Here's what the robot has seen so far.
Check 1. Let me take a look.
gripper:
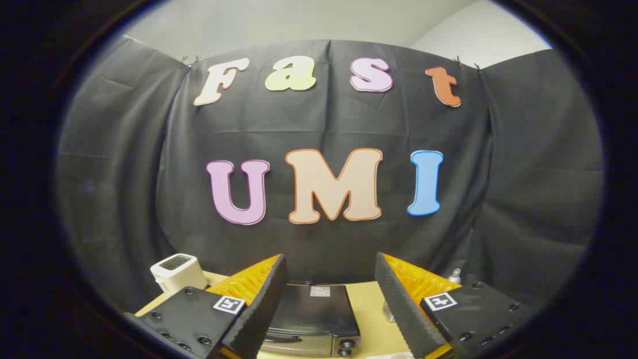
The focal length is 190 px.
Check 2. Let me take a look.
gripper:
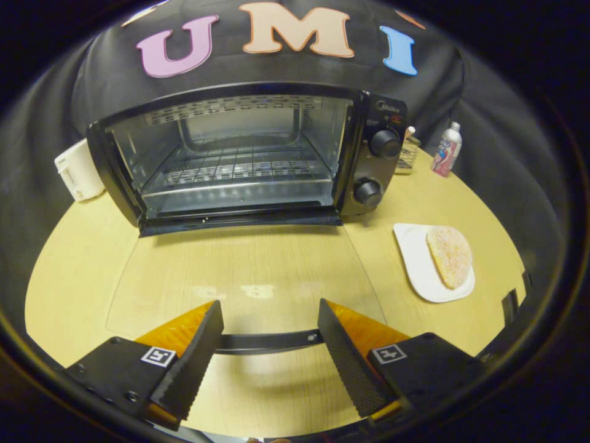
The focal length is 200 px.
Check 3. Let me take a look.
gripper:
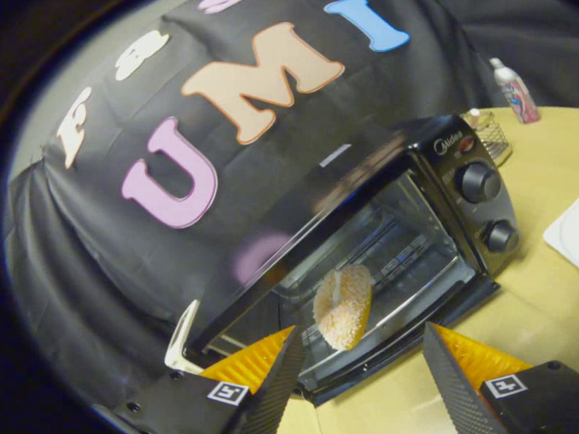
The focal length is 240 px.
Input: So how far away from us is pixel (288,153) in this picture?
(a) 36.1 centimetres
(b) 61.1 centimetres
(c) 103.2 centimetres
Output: b
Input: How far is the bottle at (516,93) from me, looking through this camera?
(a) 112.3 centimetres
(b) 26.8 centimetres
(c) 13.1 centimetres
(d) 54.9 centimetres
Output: b
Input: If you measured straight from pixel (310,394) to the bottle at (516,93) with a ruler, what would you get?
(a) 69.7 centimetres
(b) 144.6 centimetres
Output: a
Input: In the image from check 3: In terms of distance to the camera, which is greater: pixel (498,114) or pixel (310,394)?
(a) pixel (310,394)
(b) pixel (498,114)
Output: b
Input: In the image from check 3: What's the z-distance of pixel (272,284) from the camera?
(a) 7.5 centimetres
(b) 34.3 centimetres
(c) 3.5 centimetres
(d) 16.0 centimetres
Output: d
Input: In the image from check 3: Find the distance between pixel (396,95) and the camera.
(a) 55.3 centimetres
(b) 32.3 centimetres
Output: a
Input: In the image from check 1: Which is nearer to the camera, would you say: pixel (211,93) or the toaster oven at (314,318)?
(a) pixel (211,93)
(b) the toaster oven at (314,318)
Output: b
